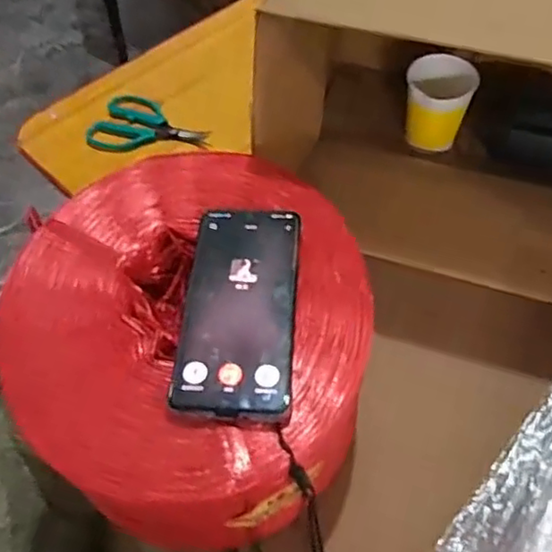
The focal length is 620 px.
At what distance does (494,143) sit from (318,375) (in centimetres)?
40.6

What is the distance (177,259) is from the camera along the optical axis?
48.1 centimetres

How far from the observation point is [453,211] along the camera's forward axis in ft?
2.02

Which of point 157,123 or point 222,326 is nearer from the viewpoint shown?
point 222,326

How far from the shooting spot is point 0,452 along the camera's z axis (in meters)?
0.64

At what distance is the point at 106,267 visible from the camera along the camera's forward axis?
0.47 metres

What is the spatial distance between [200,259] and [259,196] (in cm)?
8.3

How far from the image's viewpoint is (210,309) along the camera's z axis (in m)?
0.43

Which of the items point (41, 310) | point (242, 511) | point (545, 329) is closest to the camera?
point (242, 511)

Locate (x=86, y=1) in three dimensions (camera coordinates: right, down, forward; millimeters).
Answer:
(-748, -1082, 2413)

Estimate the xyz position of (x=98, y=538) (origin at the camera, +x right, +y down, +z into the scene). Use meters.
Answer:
(-0.170, 0.251, 0.598)

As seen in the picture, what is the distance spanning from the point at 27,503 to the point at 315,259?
0.41 meters

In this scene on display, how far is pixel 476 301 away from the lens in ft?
1.94

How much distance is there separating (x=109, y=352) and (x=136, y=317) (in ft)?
0.11

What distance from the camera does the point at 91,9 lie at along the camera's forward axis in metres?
2.43

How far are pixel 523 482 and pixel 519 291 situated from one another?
18.3 cm

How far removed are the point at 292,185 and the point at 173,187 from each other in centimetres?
9.8

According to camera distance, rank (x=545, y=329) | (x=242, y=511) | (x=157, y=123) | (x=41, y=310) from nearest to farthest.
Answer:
(x=242, y=511) < (x=41, y=310) < (x=545, y=329) < (x=157, y=123)

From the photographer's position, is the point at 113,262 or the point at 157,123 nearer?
the point at 113,262

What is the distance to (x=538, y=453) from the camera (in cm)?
47.7

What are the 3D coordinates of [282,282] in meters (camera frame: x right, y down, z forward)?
(0.004, 0.004, 0.436)

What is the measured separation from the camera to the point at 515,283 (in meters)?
0.58

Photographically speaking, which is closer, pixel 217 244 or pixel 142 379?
pixel 142 379
